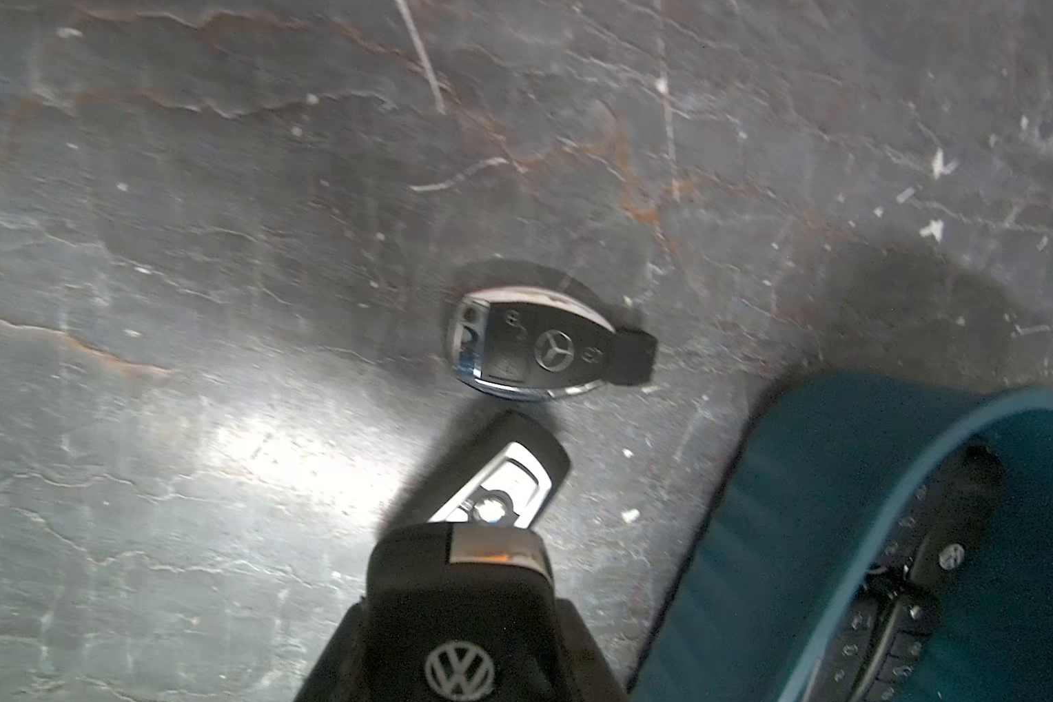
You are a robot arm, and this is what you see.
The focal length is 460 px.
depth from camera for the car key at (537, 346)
roughly 15.5 cm
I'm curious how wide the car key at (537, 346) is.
roughly 3.4 cm
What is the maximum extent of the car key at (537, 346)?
roughly 7.5 cm
